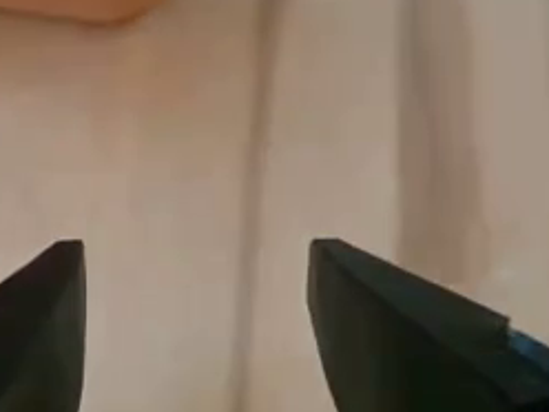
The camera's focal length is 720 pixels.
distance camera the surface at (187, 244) 22.9 centimetres.
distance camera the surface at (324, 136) 24.1 centimetres.
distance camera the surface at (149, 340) 22.1 centimetres.
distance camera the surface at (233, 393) 21.9 centimetres.
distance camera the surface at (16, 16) 24.7 centimetres.
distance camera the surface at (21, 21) 24.7 centimetres.
